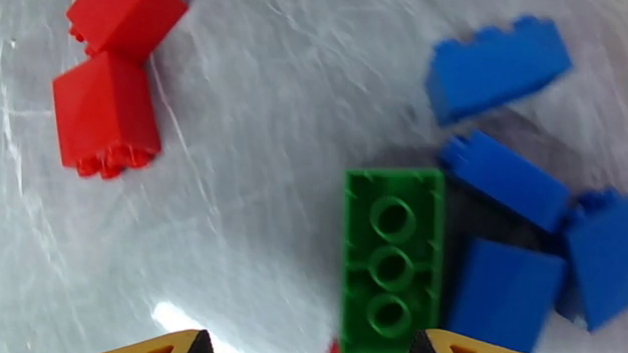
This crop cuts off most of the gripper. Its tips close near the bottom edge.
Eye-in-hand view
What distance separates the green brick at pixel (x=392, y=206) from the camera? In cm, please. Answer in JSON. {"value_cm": 13.5}
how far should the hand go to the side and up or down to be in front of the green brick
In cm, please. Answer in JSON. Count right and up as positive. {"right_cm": 2.5, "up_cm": 0.4}
